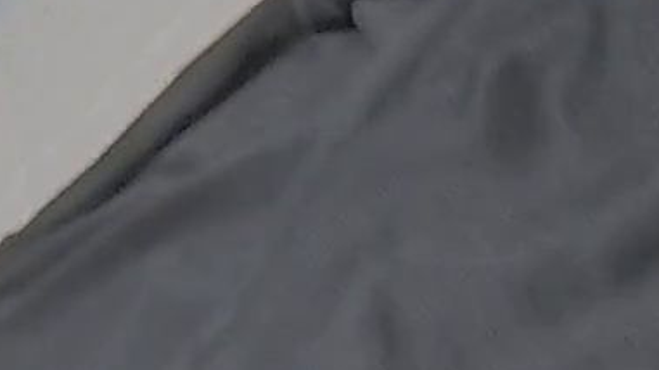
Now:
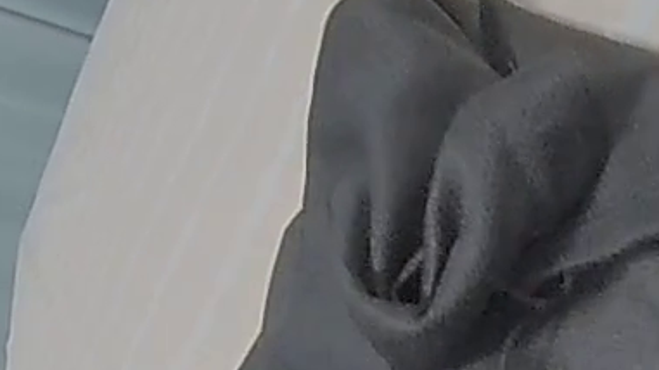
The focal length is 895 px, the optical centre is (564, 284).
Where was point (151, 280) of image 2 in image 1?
[114, 75]
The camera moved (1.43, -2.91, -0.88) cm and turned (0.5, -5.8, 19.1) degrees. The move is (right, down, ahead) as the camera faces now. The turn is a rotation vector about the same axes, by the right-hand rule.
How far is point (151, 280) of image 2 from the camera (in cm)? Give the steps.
Match in image 1: (114, 75)
Lens distortion: too large to triangulate
Estimated depth ≈ 49.4 cm
